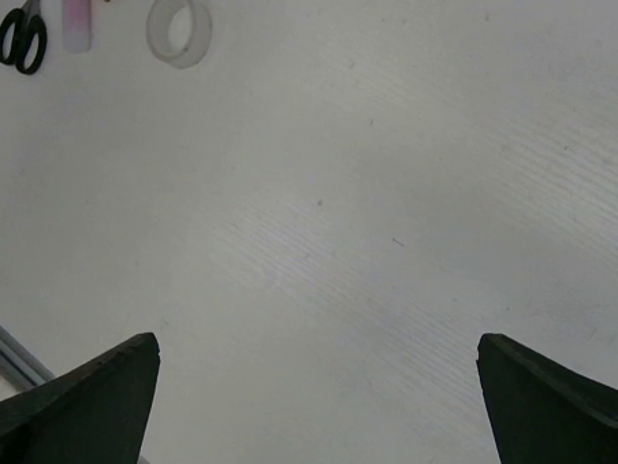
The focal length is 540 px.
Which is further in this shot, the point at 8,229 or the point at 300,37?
the point at 8,229

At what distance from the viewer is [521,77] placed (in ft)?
1.058

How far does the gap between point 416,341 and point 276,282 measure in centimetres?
10.9

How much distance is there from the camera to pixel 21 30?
1.631 ft

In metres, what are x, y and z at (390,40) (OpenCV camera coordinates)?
(0.053, -0.124, 0.357)

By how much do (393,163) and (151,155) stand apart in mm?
202

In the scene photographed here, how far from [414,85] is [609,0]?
0.116 meters

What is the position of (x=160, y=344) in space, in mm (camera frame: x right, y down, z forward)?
(-122, 92, 440)

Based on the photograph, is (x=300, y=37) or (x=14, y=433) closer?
(x=14, y=433)

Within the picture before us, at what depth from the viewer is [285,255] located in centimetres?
39.0

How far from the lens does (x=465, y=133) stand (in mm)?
336

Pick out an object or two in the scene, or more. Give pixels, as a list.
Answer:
- tape ring (181, 25)

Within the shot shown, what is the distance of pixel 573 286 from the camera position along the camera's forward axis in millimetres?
310

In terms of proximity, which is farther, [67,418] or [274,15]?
[274,15]

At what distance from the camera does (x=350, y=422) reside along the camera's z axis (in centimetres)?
36.9

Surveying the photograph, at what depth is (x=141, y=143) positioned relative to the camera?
1.460ft

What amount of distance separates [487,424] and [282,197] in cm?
20.6

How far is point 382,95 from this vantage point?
1.177ft
